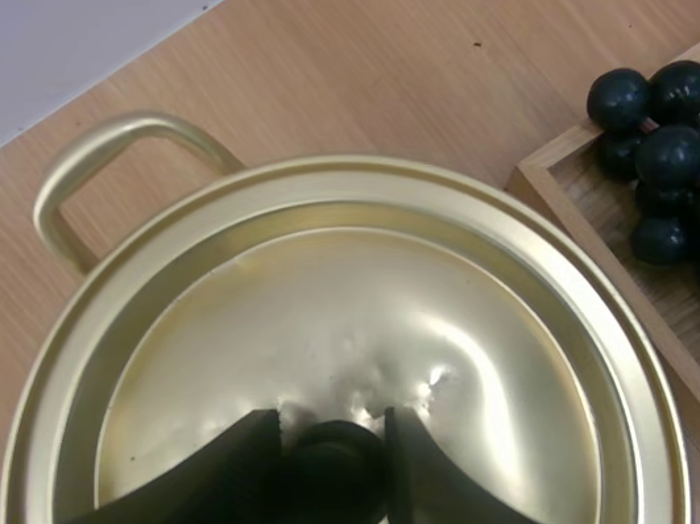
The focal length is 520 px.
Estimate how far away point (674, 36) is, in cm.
21.9
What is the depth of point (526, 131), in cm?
21.8
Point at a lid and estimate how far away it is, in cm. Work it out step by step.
Pixel: (334, 286)
Endpoints: (53, 331), (674, 411)
Apparent span = √((674 − 53)² + (411 − 331)²) = 626 px
Real span ≈ 16.3 cm
Depth = focal length × real span / apparent span = 520 × 16.3 / 626 = 13.5 cm
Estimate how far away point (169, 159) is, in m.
0.224
